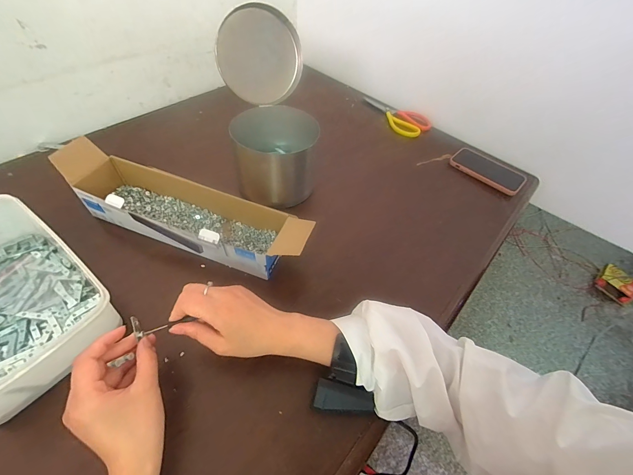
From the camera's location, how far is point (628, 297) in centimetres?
134.8

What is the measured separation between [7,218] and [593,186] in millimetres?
997

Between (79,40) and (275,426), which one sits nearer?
(275,426)

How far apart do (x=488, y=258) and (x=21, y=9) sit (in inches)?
35.03

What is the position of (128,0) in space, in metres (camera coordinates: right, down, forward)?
(-0.378, -0.476, 0.582)

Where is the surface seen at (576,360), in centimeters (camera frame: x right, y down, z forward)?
(112.1, 52.8, 125.5)

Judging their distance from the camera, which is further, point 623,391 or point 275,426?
point 623,391

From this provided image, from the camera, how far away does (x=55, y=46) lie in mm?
539

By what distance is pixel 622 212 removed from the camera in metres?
0.574

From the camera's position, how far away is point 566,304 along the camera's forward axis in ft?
4.476

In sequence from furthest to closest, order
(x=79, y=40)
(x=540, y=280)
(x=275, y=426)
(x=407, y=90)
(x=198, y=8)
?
(x=540, y=280) → (x=407, y=90) → (x=198, y=8) → (x=79, y=40) → (x=275, y=426)

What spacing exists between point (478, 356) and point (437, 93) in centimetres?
83.1

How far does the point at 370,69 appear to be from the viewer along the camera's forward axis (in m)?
1.045

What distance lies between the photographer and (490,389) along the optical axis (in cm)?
28.7

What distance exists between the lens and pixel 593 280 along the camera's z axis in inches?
55.28

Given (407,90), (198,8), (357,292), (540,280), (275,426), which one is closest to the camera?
(275,426)

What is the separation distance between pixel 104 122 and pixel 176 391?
637 mm

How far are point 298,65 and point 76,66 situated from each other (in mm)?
447

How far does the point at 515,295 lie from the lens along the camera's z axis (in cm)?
141.7

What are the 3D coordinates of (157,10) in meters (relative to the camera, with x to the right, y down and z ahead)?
(-0.346, -0.494, 0.631)

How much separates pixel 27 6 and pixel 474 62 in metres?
0.948

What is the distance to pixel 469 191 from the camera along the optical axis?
62.1 cm

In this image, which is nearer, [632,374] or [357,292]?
[357,292]
